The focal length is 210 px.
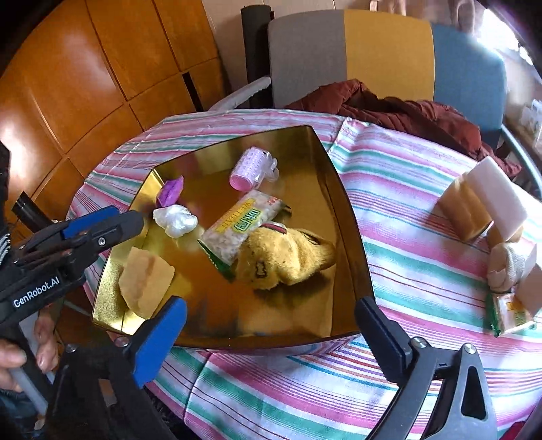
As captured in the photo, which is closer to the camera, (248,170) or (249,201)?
(249,201)

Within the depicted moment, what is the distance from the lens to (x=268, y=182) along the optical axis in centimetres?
28.8

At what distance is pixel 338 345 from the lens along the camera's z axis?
0.437ft

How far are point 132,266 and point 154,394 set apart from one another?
5.97 inches

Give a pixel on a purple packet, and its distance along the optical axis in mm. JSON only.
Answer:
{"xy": [171, 191], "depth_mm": 281}

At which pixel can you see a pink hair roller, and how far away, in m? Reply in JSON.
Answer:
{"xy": [249, 169], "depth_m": 0.269}

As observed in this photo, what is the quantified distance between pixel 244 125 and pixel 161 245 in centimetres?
33.5

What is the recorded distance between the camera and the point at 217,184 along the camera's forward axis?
31.6cm

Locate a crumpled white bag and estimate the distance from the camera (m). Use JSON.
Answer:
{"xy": [176, 220], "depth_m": 0.241}

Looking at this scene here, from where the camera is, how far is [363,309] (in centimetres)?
9.7

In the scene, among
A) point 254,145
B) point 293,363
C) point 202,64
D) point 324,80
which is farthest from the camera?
point 202,64

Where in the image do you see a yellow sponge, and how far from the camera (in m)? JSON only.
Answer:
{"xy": [145, 280], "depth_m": 0.192}

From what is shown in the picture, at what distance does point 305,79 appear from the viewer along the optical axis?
2.456 ft

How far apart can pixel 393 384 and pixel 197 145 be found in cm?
54.1

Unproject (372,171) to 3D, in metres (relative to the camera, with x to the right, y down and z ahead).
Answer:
(0.150, -0.097, 0.269)

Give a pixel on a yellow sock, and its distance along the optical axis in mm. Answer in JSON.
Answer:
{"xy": [288, 257], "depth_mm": 153}

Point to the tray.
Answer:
(345,216)

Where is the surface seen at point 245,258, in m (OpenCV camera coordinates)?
(-0.020, 0.017, 0.167)

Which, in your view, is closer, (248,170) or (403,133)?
(248,170)

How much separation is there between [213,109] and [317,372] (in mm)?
811

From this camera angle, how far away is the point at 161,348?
77 millimetres

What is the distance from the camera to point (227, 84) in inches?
46.31

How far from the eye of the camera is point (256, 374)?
0.152m
